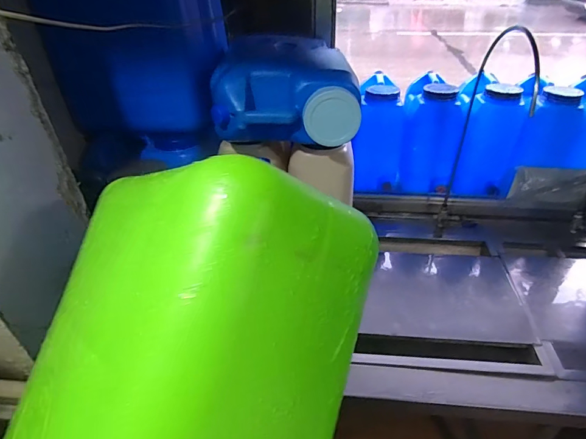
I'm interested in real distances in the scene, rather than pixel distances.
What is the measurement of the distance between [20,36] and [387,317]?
114.7 cm

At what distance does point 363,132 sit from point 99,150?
0.902m

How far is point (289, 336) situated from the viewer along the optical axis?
23.1 centimetres

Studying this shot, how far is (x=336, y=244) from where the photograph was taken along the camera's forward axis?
0.258 meters

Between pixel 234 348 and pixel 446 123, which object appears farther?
pixel 446 123

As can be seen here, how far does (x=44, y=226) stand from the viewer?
665 millimetres

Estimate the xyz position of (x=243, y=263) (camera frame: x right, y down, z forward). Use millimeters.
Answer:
(-29, 26, 220)

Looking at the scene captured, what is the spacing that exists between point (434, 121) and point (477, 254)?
1.683 ft

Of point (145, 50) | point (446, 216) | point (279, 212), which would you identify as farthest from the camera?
point (446, 216)

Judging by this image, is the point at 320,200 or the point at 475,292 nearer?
the point at 320,200

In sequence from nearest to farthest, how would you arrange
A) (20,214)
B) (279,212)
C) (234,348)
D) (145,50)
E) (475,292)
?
(234,348), (279,212), (20,214), (145,50), (475,292)

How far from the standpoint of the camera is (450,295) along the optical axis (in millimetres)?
1106

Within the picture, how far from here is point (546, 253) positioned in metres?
1.240

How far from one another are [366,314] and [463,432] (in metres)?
0.812

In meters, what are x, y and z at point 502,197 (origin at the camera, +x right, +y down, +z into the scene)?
(0.821, -0.086, 1.409)

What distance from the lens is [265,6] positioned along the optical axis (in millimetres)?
1829

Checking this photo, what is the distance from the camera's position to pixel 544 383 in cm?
87.7

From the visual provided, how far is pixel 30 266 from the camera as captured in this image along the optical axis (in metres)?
0.639

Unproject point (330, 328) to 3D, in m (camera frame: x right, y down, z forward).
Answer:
(0.026, 0.075, 0.254)

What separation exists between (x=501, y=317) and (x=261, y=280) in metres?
1.010

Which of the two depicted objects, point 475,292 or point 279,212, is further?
point 475,292

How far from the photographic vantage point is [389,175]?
1.513 metres

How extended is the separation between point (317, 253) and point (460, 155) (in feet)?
4.434
